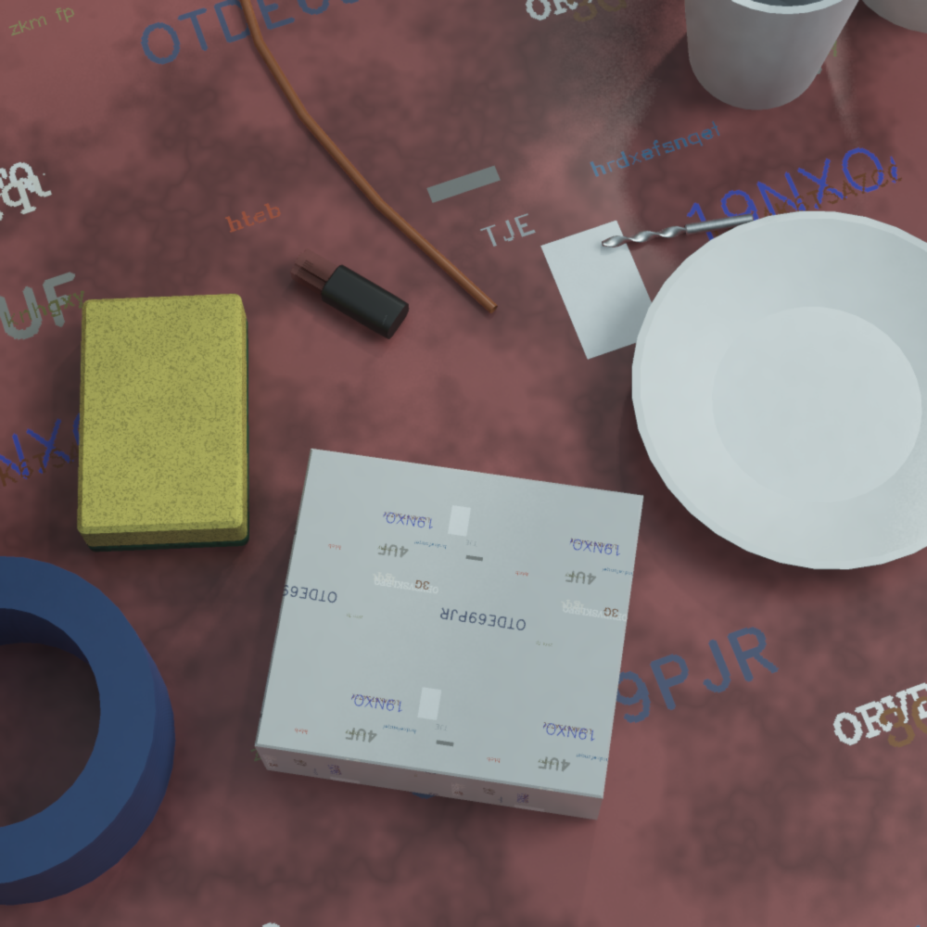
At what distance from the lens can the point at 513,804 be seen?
0.756 meters

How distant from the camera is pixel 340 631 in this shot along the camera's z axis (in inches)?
29.13

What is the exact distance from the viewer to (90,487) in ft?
2.549

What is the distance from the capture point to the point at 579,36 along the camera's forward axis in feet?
2.834

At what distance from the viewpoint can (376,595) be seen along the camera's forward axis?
74.4cm

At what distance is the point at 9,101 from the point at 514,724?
13.04 inches

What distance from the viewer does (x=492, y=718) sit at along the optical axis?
0.729 meters

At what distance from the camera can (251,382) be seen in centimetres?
81.7

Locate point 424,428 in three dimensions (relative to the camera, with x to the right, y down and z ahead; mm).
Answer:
(-15, -13, 810)

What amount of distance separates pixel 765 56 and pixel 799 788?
0.269m

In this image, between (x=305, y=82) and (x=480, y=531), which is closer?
(x=480, y=531)

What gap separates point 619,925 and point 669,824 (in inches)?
1.56

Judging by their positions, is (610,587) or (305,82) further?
(305,82)

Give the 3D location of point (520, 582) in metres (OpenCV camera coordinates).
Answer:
(0.020, 0.041, 0.745)

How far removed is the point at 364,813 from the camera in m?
0.763

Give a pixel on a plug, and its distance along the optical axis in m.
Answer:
[350, 293], 0.816 m

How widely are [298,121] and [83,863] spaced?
0.304 m

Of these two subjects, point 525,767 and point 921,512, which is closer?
point 525,767
